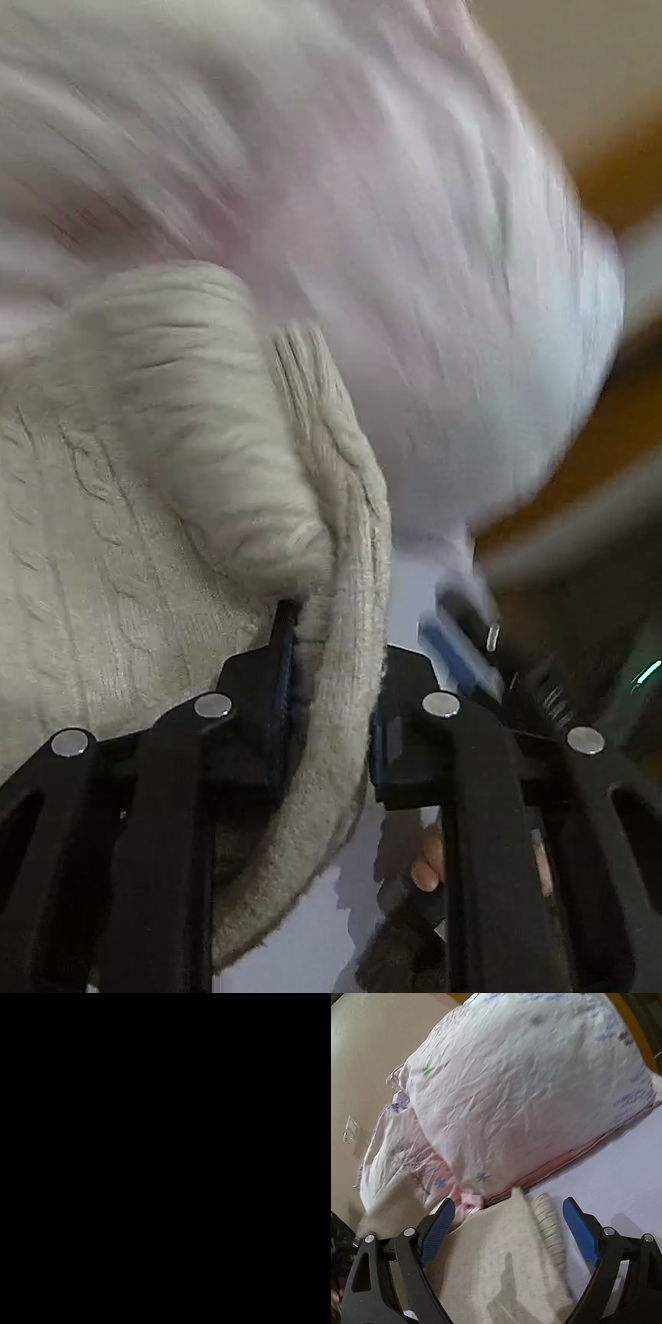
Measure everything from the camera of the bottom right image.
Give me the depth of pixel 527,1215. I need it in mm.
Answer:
~193 mm
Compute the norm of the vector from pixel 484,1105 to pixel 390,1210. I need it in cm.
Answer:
~37.5 cm
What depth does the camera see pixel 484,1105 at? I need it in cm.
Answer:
~19.0 cm
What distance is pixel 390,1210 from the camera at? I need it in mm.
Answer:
~339 mm
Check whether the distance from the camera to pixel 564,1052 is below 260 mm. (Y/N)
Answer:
Y
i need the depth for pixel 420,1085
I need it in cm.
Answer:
~22.6 cm
